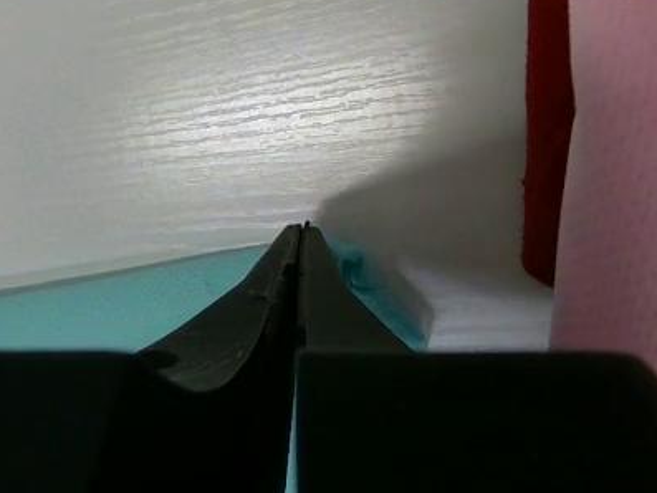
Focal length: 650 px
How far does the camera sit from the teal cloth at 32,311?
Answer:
0.195 metres.
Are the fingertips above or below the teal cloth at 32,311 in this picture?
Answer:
Above.
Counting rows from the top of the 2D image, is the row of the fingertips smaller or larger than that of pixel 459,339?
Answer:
Smaller.
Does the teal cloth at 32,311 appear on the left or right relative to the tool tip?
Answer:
Left.
